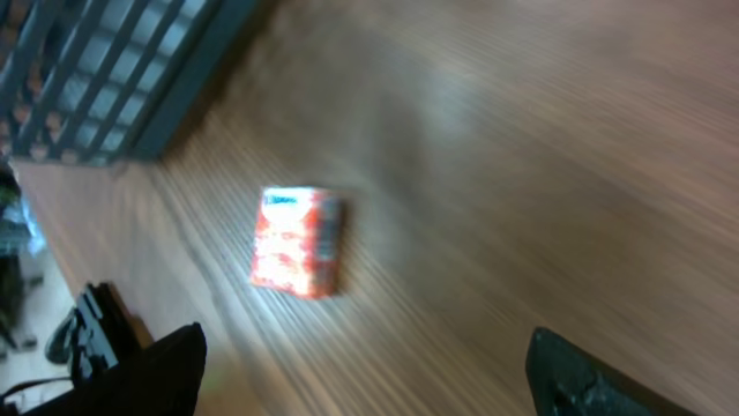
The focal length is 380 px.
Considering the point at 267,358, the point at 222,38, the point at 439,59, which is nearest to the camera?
the point at 439,59

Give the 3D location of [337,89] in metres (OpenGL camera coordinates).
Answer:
(-0.021, 0.089, -0.284)

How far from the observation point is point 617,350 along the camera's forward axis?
0.185m

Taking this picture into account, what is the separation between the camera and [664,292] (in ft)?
0.587

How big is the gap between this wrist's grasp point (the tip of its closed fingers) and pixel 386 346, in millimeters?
156

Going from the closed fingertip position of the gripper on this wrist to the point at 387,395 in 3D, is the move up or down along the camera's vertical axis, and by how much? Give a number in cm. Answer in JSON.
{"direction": "down", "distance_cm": 8.5}

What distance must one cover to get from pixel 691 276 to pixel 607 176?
5.9 centimetres

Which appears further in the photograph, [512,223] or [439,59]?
[439,59]

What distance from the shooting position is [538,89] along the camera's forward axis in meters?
0.218

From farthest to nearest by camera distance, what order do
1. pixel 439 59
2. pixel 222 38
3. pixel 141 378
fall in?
pixel 222 38
pixel 439 59
pixel 141 378

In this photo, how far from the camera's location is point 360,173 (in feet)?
0.870

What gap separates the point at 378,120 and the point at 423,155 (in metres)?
0.044

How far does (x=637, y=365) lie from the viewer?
18.0 cm

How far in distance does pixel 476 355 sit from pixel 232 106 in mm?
280

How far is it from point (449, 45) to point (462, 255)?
0.138 meters

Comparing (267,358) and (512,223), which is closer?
(512,223)

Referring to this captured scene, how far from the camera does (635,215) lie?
7.41 inches

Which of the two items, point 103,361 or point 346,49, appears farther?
point 103,361

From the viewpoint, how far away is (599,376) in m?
0.067

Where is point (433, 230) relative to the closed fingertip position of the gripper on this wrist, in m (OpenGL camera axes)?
(0.043, 0.020, -0.141)

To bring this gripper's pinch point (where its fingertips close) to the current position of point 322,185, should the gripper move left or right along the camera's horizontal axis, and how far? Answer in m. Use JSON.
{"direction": "left", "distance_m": 0.032}

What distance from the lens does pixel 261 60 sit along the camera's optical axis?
12.83 inches

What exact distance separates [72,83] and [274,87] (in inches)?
5.78

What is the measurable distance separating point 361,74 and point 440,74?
0.060m

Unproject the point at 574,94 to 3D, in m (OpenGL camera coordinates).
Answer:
(0.117, 0.063, -0.209)

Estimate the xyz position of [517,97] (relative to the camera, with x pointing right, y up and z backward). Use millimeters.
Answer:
(91, 65, -223)

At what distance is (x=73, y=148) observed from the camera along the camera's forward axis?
31.0 cm
